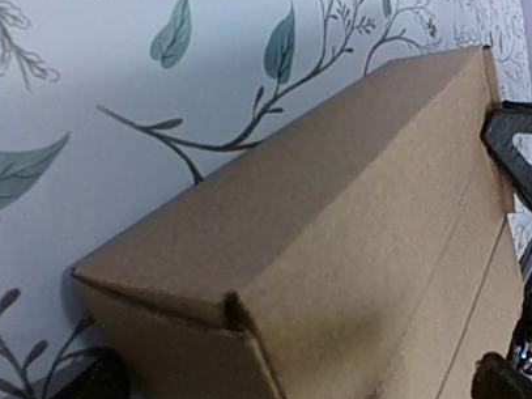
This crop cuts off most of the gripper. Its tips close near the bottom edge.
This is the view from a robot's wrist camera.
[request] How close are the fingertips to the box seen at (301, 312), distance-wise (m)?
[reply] Roughly 0.031 m.
